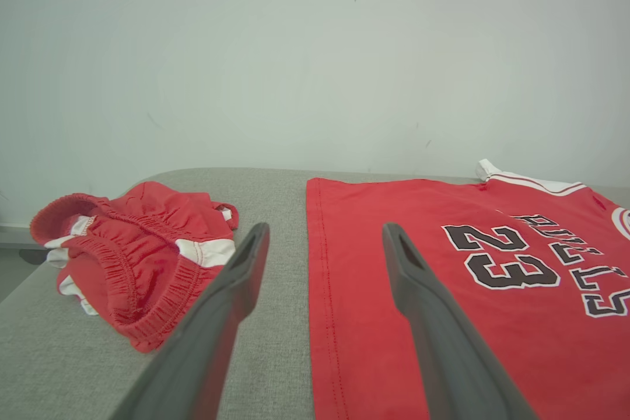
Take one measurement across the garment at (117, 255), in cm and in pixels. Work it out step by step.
Actual size ≈ 12.1 cm
Endpoints: (80, 303), (170, 189)
Apparent size = √((170 - 80)² + (303 - 189)²) = 145 px
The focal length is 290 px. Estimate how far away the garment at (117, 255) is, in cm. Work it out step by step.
Distance = focal length × actual size / apparent size = 290 × 12.1 / 145 = 24.2 cm
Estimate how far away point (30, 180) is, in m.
0.63
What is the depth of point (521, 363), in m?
0.18
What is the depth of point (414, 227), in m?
0.30
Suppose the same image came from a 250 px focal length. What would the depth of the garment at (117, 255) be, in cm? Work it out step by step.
Distance = focal length × actual size / apparent size = 250 × 12.1 / 145 = 20.9 cm
